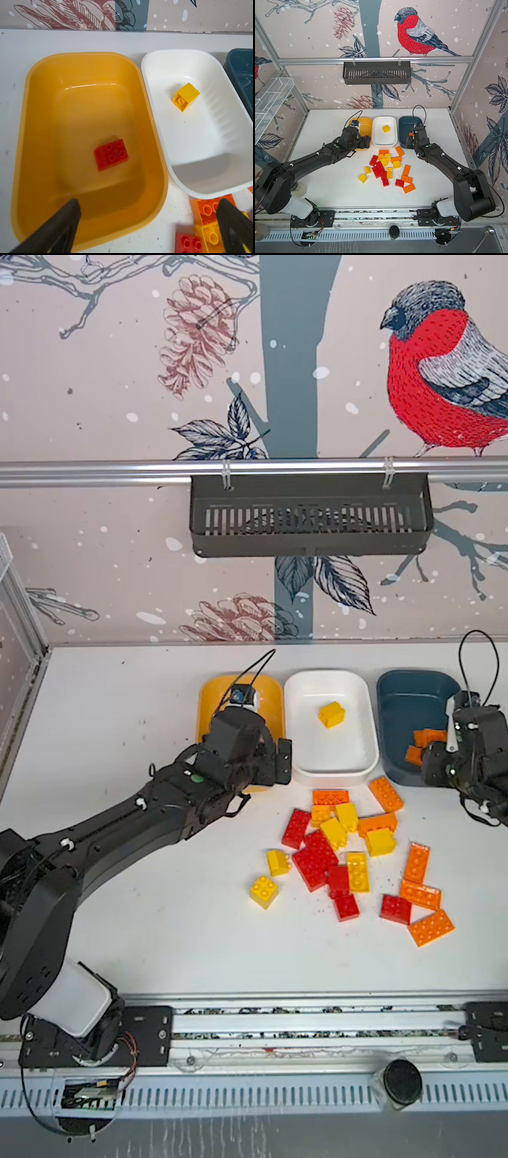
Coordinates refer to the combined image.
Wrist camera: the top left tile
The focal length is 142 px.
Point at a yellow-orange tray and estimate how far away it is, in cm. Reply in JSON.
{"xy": [37, 109], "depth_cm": 19.9}
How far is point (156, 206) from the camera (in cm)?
15.8
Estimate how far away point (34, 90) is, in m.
0.201
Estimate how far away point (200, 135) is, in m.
0.278
